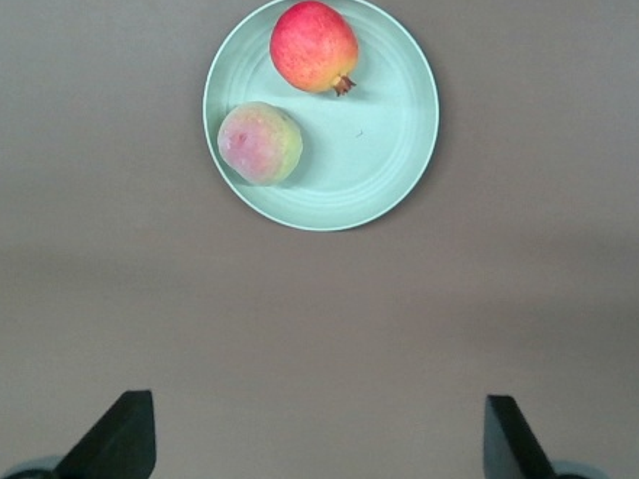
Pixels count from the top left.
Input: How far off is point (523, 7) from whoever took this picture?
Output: 501 mm
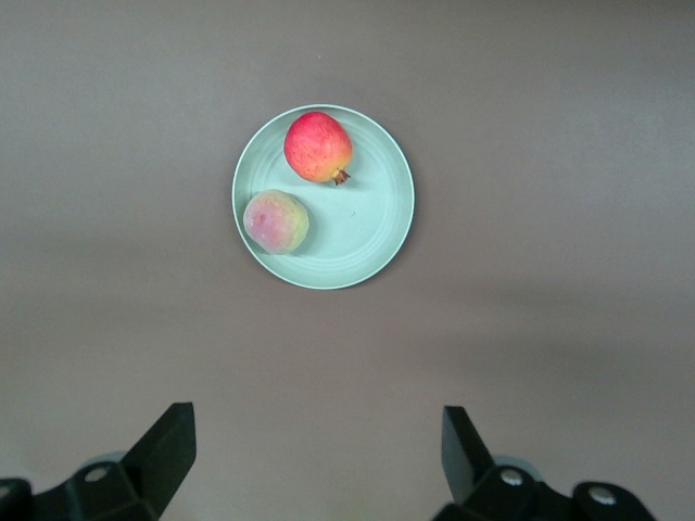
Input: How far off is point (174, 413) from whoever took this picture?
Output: 138 mm
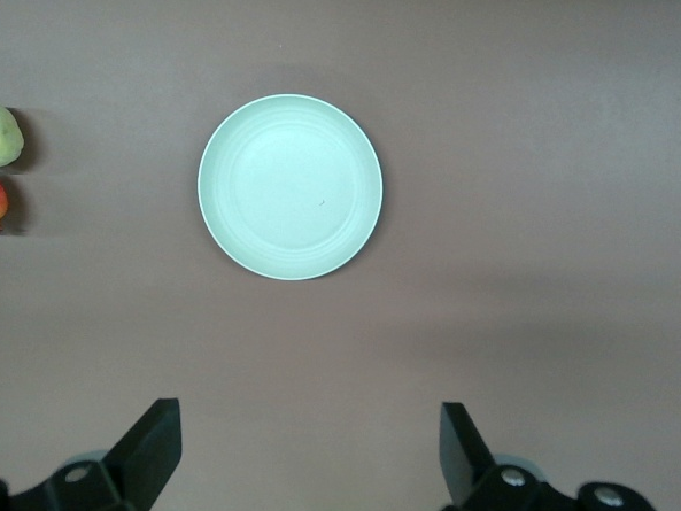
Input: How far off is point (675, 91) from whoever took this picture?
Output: 537 mm
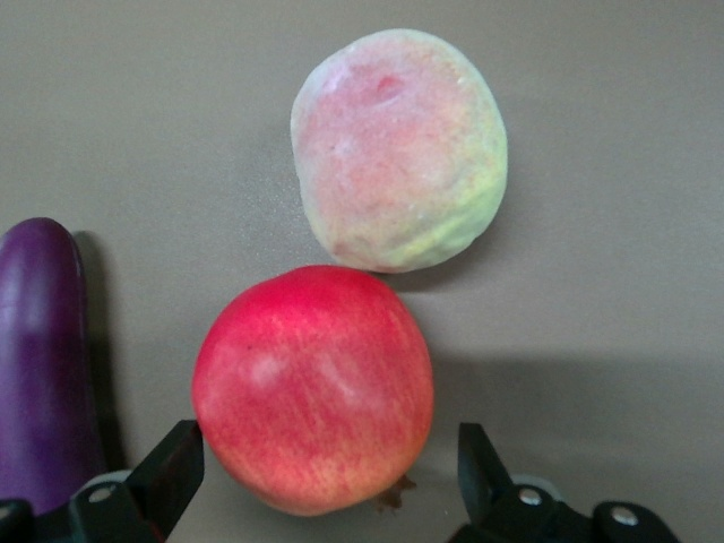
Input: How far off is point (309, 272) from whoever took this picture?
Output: 141 mm
